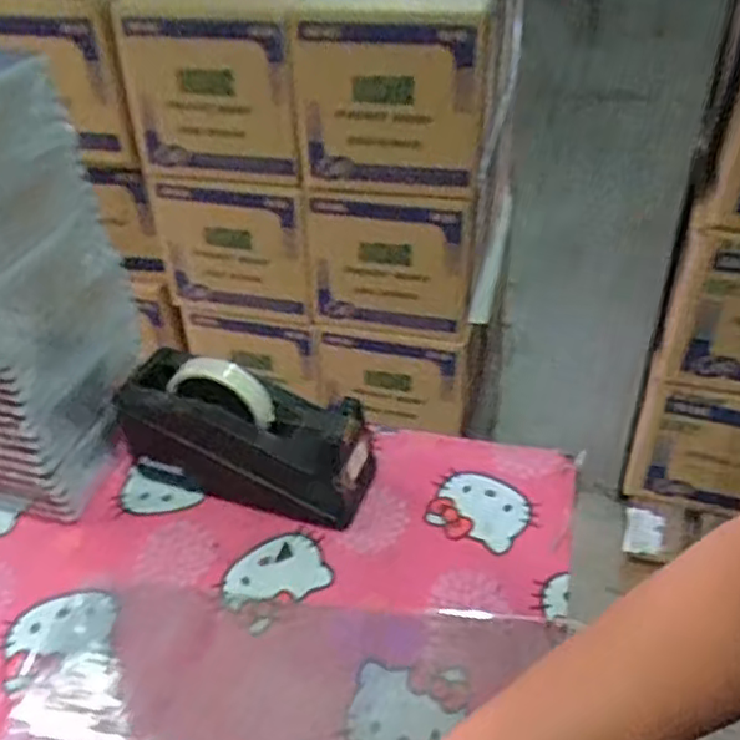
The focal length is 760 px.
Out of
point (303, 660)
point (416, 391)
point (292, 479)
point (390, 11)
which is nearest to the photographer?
point (303, 660)

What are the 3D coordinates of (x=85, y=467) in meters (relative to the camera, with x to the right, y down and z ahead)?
(-0.242, 0.083, 0.649)

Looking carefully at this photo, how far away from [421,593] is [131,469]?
280 millimetres

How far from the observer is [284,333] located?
1553 mm

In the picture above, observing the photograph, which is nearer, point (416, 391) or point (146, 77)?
point (146, 77)

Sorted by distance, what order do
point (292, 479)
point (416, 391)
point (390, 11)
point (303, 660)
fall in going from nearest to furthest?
point (303, 660), point (292, 479), point (390, 11), point (416, 391)

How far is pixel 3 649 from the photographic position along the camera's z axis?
0.553 metres

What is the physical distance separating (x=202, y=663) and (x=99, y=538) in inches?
5.83

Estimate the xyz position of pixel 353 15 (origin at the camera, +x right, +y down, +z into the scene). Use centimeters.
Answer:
(-2.8, -59.0, 127.1)

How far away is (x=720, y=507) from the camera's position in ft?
4.806

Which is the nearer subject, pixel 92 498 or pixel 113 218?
pixel 92 498

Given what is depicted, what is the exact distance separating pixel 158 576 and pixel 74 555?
0.075 m

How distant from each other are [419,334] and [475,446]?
2.680 ft

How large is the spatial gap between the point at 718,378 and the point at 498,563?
86.1cm

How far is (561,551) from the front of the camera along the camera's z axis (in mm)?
592

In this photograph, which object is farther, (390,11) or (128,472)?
(390,11)

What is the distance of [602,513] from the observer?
1.648 m

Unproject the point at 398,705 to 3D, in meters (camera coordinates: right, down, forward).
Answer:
(0.018, 0.220, 0.501)

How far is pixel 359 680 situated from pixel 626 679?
0.209 metres

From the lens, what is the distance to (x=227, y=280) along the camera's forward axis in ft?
4.971

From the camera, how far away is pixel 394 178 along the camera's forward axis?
1312 mm

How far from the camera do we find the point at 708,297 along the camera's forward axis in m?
1.205

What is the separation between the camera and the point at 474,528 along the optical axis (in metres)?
0.612
